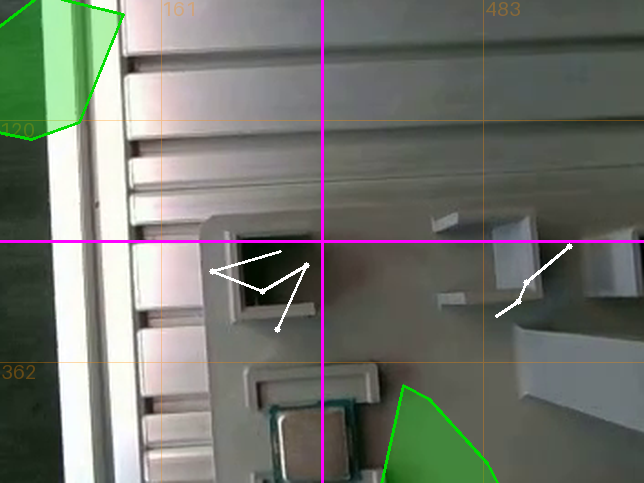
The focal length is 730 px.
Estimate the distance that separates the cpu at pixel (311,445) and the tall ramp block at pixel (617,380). 5.0 inches
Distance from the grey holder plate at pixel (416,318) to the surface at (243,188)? 3.9 inches
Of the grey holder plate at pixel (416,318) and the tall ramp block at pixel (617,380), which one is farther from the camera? the grey holder plate
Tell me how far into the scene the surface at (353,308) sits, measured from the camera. 13.1 inches
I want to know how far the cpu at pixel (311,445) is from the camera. 12.3 inches
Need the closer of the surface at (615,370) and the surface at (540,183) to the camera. the surface at (615,370)
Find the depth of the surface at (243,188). 13.4 inches
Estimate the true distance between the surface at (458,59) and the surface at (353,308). 5.1 inches
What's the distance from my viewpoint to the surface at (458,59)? 13.9 inches
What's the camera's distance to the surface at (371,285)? 13.2 inches
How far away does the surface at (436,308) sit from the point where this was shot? 13.2 inches
